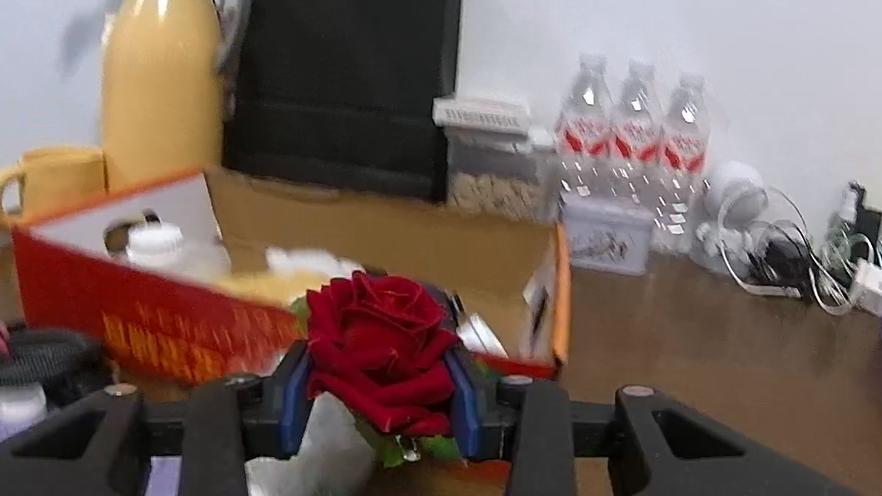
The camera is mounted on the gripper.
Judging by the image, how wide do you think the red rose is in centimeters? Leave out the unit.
3.2
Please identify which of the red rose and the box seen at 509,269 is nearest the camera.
red rose
